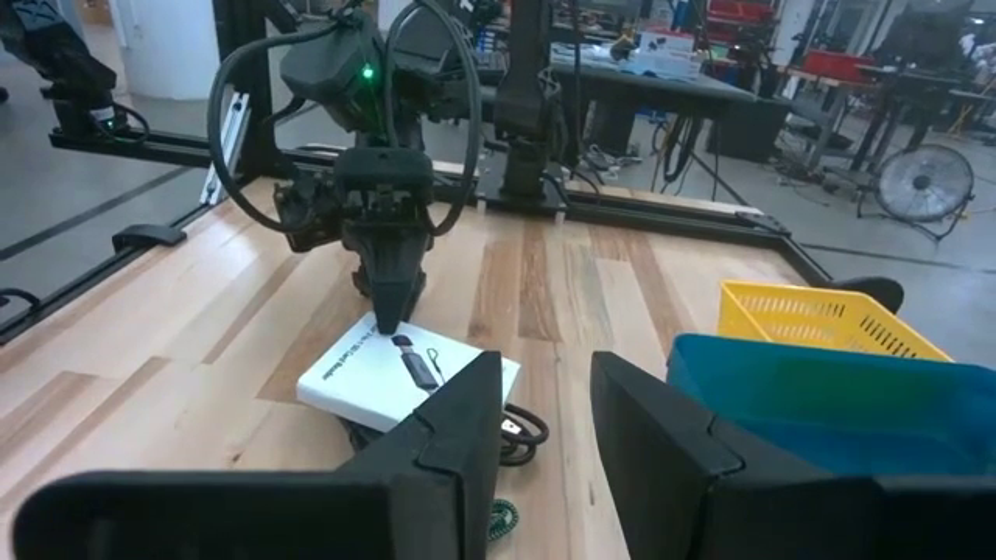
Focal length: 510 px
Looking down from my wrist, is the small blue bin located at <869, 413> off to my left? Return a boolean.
False
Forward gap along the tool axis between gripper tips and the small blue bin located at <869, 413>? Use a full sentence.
Only counting the approach direction, the small blue bin located at <869, 413> is forward of the fingertip plane by 23.2 centimeters.
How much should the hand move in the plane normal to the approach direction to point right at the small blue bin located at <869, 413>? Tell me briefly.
It's 27.3 centimeters right and 17.2 centimeters down.
